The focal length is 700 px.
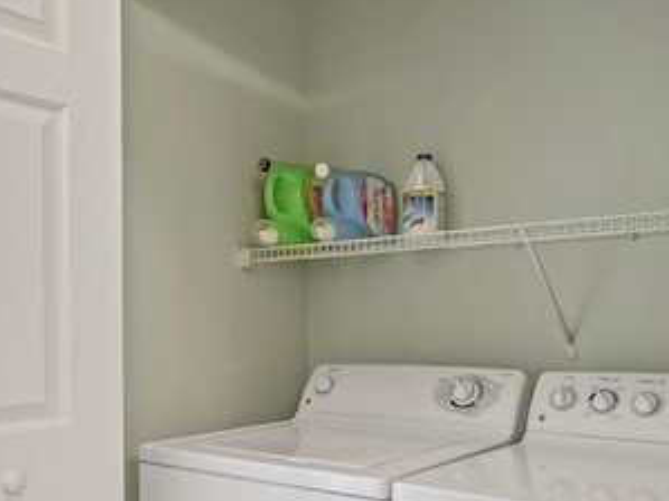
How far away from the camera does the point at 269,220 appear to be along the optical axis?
7.14 feet

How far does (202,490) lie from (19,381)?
462 millimetres

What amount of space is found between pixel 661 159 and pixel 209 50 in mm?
1294

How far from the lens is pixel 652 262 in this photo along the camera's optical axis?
1.72 metres

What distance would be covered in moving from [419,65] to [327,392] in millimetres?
1045

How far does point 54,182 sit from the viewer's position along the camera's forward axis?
5.15 ft

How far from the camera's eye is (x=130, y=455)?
181 cm

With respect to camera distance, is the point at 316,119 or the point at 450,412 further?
the point at 316,119

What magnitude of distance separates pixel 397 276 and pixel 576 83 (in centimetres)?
77

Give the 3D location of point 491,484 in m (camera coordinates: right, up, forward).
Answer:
(0.29, -0.44, 1.26)

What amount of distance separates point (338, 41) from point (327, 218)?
685mm

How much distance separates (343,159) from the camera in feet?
7.74

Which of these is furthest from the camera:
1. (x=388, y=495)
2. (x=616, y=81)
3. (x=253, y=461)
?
(x=616, y=81)

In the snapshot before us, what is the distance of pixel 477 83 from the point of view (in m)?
2.08

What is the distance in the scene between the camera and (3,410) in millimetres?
1441

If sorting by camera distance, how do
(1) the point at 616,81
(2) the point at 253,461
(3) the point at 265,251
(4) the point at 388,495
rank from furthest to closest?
(3) the point at 265,251 → (1) the point at 616,81 → (2) the point at 253,461 → (4) the point at 388,495

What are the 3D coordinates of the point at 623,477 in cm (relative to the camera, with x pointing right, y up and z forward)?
(56, -44, 129)

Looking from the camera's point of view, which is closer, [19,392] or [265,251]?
[19,392]

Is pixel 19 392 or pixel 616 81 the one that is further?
pixel 616 81

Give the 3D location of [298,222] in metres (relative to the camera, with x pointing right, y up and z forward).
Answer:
(-0.10, 0.08, 2.14)

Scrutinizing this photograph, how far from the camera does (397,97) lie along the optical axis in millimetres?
2259

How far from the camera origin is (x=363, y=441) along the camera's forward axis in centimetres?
179

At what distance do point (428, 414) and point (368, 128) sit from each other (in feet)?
3.13
